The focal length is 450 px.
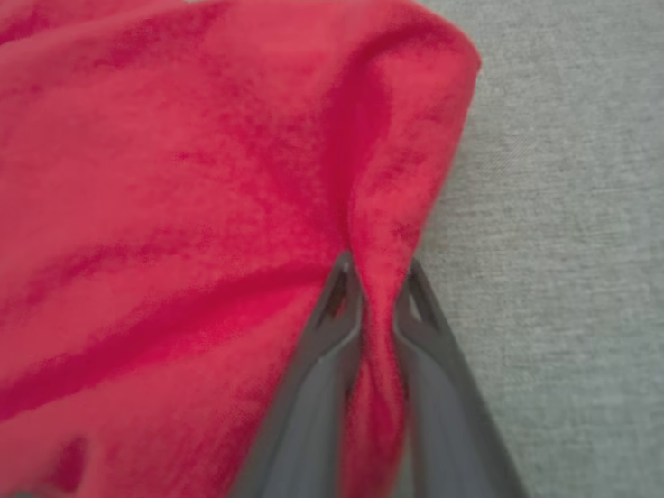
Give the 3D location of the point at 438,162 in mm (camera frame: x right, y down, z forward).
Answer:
(23, -19, 94)

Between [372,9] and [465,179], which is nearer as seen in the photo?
[372,9]

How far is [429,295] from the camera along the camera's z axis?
84 millimetres

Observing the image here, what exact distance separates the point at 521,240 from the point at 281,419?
0.07 metres

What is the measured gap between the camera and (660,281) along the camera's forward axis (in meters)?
0.10

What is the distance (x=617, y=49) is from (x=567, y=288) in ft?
0.29

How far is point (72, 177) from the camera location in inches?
4.35

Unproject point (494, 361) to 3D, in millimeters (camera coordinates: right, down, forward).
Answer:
(36, 24, 96)

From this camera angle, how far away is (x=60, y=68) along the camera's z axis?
11.8cm

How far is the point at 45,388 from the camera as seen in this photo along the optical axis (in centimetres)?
9.6

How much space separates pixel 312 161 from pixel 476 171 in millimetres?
48

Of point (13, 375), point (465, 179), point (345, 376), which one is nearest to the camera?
point (345, 376)

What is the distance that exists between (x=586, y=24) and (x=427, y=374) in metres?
0.14

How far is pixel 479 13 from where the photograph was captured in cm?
15.2

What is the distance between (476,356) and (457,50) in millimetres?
68

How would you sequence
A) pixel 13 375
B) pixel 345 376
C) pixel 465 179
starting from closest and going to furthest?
1. pixel 345 376
2. pixel 13 375
3. pixel 465 179

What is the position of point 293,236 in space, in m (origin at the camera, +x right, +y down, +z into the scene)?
(-0.009, -0.003, 0.102)

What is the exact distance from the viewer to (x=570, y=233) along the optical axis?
0.11 m

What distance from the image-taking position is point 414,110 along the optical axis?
92 mm

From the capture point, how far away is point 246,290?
0.10 metres

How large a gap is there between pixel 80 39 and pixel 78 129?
26 mm

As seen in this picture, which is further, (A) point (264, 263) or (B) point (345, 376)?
(A) point (264, 263)
